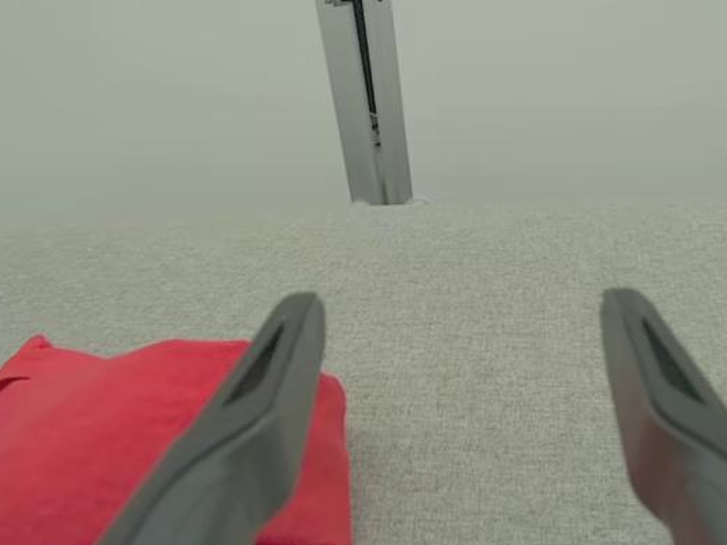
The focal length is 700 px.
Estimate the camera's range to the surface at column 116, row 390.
23.1 cm
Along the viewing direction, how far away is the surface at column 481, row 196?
81.8 cm
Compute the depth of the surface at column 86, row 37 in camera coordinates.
82.8 cm
